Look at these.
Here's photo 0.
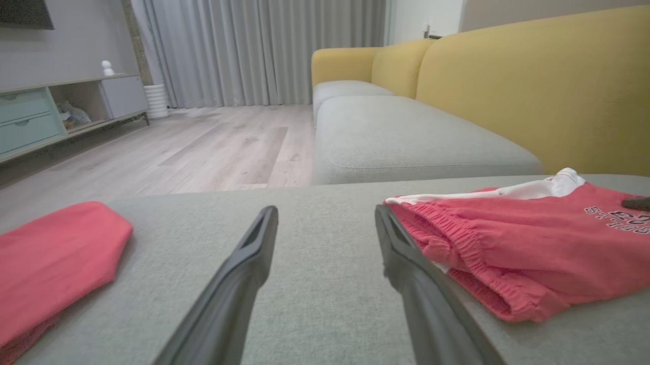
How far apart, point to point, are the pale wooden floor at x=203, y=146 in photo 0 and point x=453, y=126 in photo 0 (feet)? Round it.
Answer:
5 feet.
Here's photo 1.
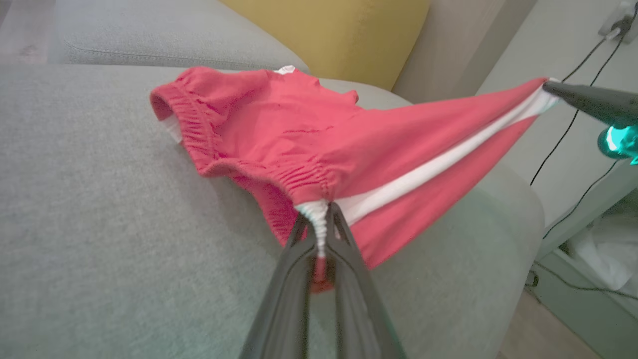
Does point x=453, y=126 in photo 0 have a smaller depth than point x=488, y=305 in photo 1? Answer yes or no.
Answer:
No.
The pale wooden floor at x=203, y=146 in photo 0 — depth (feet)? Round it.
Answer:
6 feet.
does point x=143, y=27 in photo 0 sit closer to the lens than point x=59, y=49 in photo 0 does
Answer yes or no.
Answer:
No.
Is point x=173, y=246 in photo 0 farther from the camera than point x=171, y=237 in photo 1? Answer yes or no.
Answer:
Yes.
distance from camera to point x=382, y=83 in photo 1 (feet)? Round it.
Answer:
3 feet.
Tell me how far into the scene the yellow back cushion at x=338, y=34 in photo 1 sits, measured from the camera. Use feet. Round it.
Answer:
2 feet.
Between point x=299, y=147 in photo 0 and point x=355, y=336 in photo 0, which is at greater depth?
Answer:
Point x=299, y=147 in photo 0.
